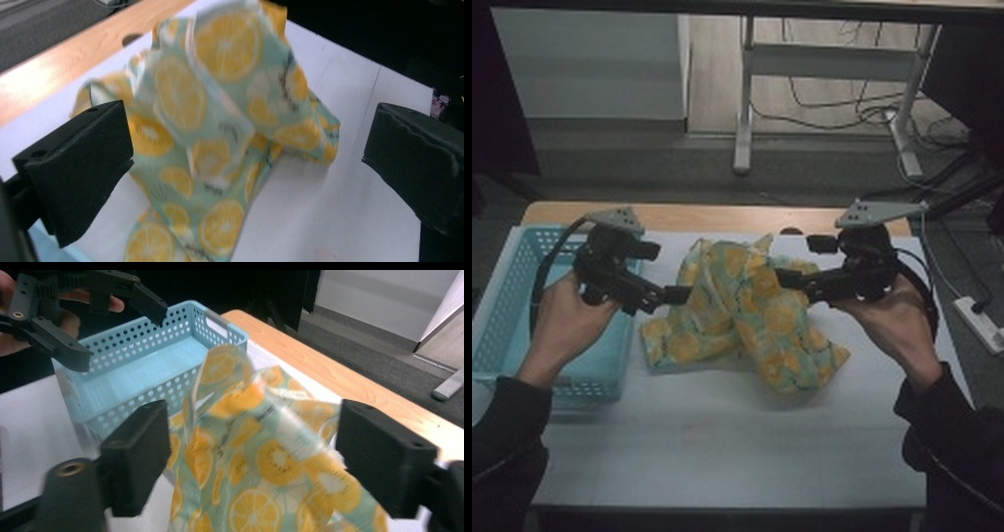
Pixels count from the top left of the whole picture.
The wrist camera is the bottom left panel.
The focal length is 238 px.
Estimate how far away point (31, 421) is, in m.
0.424
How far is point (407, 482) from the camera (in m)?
0.066
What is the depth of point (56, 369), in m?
0.389
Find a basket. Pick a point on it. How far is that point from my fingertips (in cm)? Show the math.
Where the fingertips would meet: at (250, 418), depth ≈ 11.2 cm
Basket: at (159, 363), depth ≈ 50.8 cm
Forward = object depth - fingertip depth = 50.8 - 11.2 = 39.6 cm
Right of the fingertips ≈ -16.3 cm
Down from the fingertips ≈ -9.0 cm
Straight-line distance = sqrt(forward^2 + right^2 + down^2) = sqrt(39.6^2 + (-16.3)^2 + (-9.0)^2) = 43.8 cm
